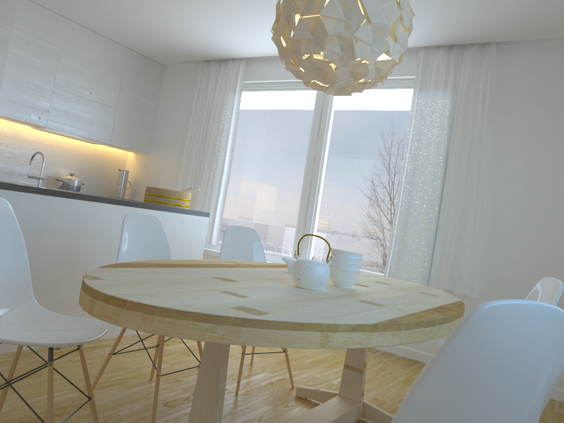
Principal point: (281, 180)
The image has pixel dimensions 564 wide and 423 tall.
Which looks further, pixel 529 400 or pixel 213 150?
pixel 213 150

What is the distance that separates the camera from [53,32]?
16.2ft

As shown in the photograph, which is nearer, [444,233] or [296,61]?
[296,61]

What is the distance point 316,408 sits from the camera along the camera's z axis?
238 centimetres

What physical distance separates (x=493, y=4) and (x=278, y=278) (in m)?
2.61

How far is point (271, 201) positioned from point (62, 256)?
2.51 m

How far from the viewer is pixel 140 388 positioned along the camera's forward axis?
2549mm

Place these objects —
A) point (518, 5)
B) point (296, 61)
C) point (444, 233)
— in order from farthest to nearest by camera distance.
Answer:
point (444, 233)
point (518, 5)
point (296, 61)

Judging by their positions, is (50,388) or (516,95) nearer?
(50,388)

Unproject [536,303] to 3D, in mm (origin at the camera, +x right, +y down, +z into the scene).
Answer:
(433, 209, 829)

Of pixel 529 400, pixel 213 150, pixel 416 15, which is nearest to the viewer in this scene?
pixel 529 400

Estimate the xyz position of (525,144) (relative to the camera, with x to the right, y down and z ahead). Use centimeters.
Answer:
(194, -29, 389)

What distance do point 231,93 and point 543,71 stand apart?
10.2 feet

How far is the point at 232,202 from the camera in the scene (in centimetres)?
544

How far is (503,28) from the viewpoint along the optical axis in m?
3.78

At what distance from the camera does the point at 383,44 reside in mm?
2040

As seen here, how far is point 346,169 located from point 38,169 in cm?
334

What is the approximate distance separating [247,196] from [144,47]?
6.88ft

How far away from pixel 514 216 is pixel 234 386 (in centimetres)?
252

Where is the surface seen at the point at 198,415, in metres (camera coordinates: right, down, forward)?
(-0.27, 0.75, 1.57)

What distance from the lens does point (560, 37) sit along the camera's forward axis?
12.4ft

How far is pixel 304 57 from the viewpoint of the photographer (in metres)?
2.10

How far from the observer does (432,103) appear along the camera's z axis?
13.9ft
